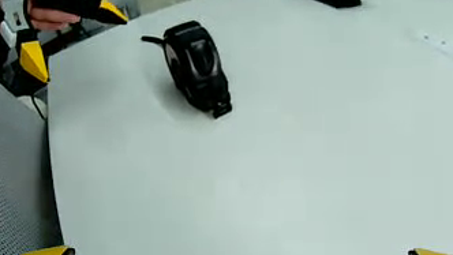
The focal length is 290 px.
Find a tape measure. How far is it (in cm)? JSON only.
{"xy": [199, 67], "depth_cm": 29.7}
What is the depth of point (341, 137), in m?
0.271
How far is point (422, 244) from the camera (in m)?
0.174
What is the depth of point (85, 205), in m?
0.229
